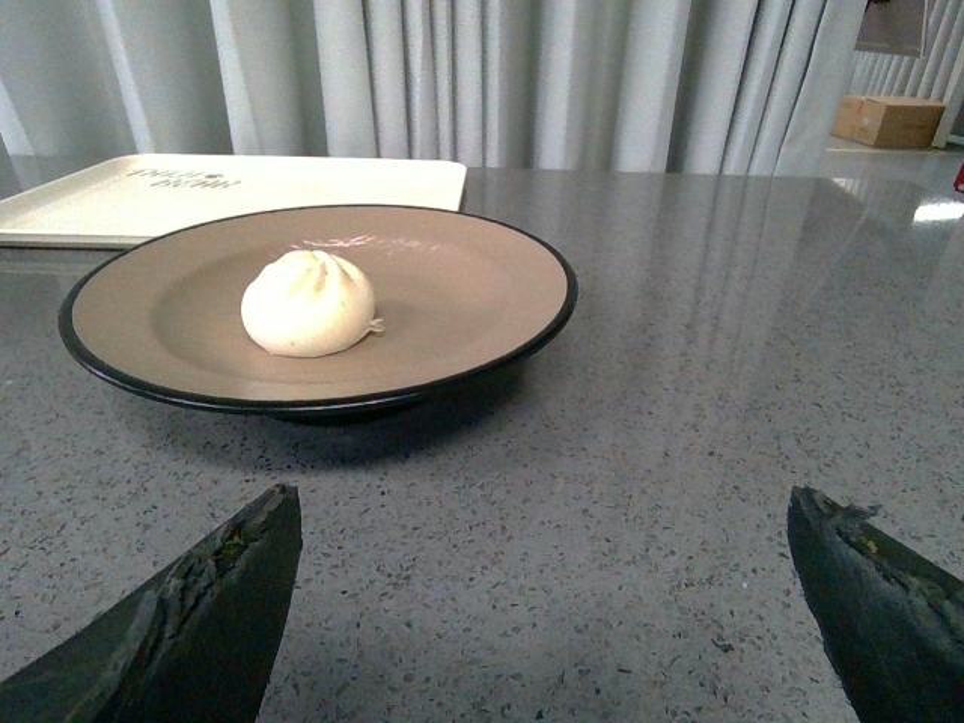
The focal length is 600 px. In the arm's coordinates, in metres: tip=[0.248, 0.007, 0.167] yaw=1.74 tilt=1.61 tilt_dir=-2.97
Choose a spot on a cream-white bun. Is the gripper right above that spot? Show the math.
Cream-white bun: at (311, 302)
Where the gripper would land: below the picture
Offset right in the picture ≈ -0.081 m
Offset up in the picture ≈ 0.155 m
Picture right, in the arm's axes = (cos(yaw), sin(yaw)) = (cos(1.74), sin(1.74)) = (-0.168, 0.986)
Picture up, in the arm's axes = (-sin(yaw), cos(yaw)) = (-0.986, -0.168)
Move = offset right × picture right + offset up × picture up = -0.081 × (-0.168, 0.986) + 0.155 × (-0.986, -0.168) = (-0.139, -0.106) m
Goal = tip + move = (0.248, 0.007) + (-0.139, -0.106) = (0.109, -0.099) m
Length of the move = √((-0.139)² + (-0.106)²) = 0.175 m
Lined up (within 0.02 m)? 0.175 ≥ 0.02, so no
